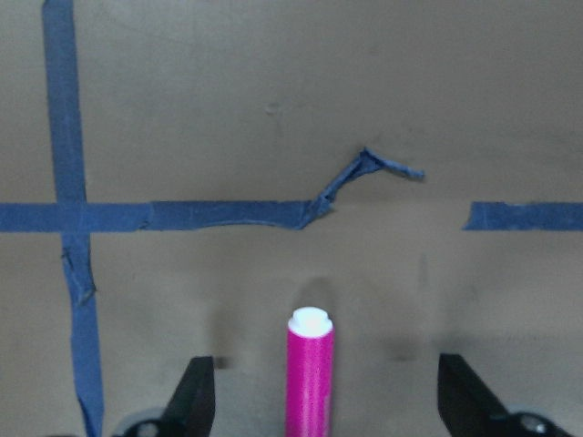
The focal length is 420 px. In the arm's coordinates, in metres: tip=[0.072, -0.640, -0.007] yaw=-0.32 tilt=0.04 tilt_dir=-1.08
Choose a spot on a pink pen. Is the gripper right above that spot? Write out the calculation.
Pink pen: at (311, 330)
Spot straight below the gripper: (325, 373)
Offset right in the picture: about -0.007 m
Offset up in the picture: about 0.024 m
Picture right, in the arm's axes = (cos(yaw), sin(yaw)) = (cos(-0.32), sin(-0.32)) = (0.949, -0.315)
Picture up, in the arm's axes = (-sin(yaw), cos(yaw)) = (0.315, 0.949)
Move = offset right * picture right + offset up * picture up = -0.007 * (0.949, -0.315) + 0.024 * (0.315, 0.949) = (0.001, 0.025) m
Target = tip + move = (0.072, -0.640) + (0.001, 0.025) = (0.073, -0.615) m
Length of the move = sqrt(0.001^2 + 0.025^2) = 0.025 m
Lined up (within 0.02 m)? 0.025 >= 0.02, so no
